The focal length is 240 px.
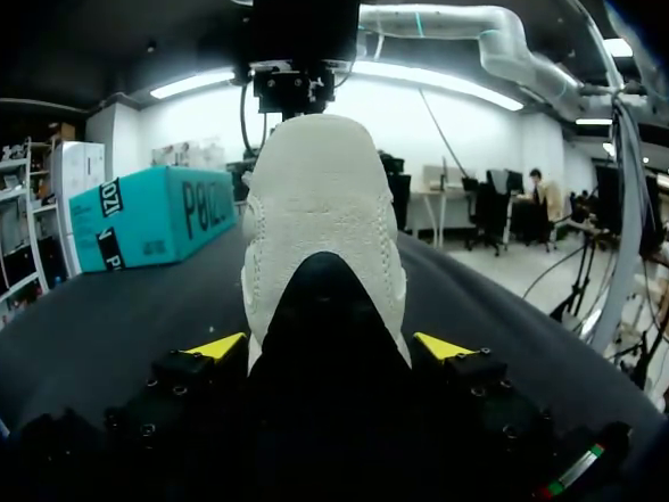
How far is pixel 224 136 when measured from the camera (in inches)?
109.72

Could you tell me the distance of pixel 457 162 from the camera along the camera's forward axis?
319.5 centimetres

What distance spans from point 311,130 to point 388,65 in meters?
3.38

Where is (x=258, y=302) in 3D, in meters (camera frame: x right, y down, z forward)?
(-0.031, 0.021, 0.094)

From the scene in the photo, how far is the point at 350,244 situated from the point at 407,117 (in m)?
3.71

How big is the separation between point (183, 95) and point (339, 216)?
4050mm

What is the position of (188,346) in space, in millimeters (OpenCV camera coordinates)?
(-101, 66, 135)

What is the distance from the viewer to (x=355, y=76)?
279.5 centimetres

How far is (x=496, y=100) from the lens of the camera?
2.83m

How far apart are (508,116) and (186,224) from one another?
5181 mm

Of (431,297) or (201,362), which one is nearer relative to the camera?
(201,362)

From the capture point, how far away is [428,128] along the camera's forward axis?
10.203 ft

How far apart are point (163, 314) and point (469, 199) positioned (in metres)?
3.51

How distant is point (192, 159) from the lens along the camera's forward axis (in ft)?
8.55

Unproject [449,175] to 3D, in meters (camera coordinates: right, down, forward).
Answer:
(1.766, -1.152, 3.252)

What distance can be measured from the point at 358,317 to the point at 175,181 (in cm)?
37.8

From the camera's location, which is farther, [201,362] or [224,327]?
[224,327]

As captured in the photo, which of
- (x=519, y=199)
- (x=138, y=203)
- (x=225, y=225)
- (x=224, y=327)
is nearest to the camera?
(x=224, y=327)

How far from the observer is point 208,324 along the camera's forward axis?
0.537ft

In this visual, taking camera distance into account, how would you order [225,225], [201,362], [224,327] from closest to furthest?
[201,362]
[224,327]
[225,225]

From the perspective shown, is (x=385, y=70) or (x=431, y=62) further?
(x=385, y=70)

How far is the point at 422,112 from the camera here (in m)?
3.04

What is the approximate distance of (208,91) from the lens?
2.57 meters
